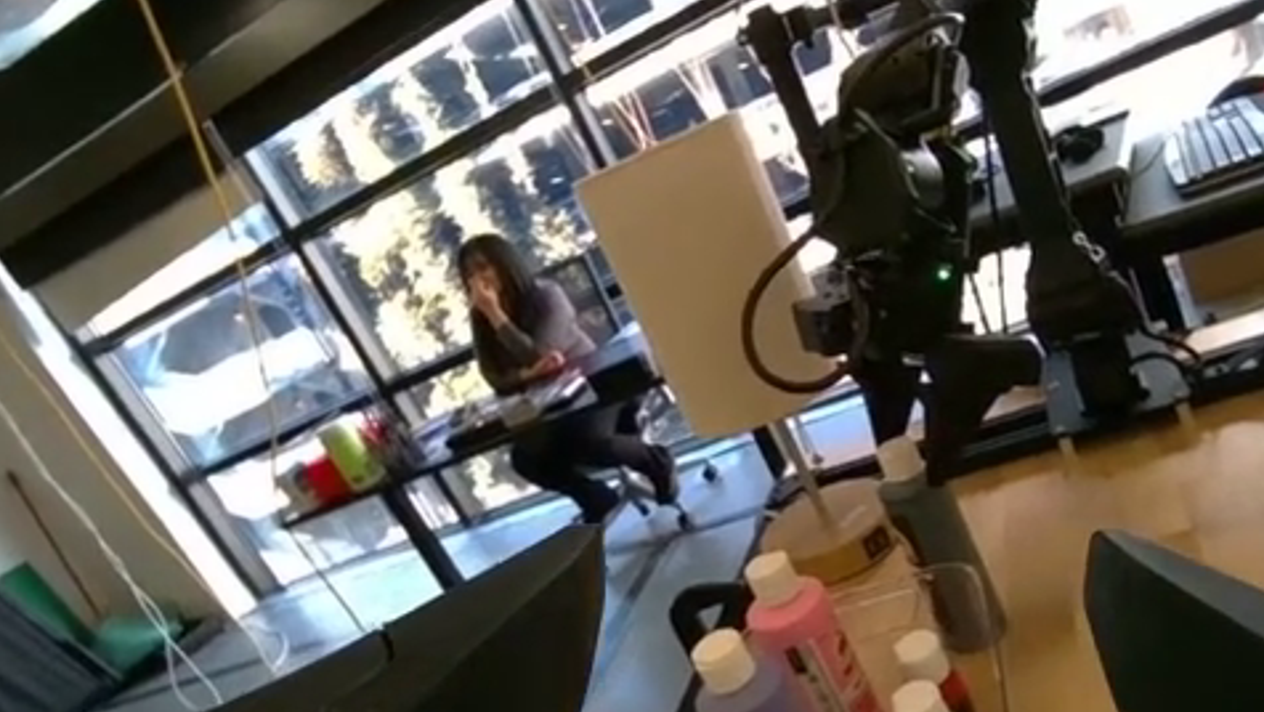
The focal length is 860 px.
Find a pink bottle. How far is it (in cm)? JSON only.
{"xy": [797, 636], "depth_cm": 49.7}
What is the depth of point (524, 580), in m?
0.087
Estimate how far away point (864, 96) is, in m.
0.541
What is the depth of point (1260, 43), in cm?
296.7
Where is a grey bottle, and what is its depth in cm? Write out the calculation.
Position in the image: (922, 508)
Endpoints: (893, 441), (985, 648)
Size in pixels = sqrt((985 - 893)^2 + (648 - 441)^2) = 227 px
Physical size: about 16.5 cm
Distance from the camera = focal length * physical size / size in pixels = 860 * 16.5 / 227 = 62.5 cm
